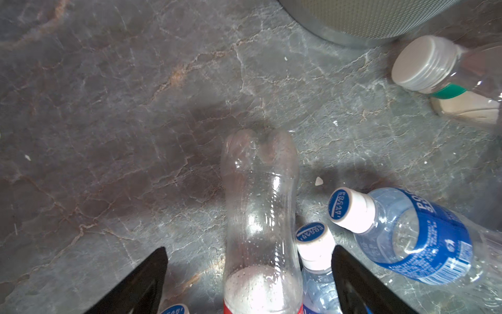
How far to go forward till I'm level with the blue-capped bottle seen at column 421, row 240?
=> Still 22 millimeters.
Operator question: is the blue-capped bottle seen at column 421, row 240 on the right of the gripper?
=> yep
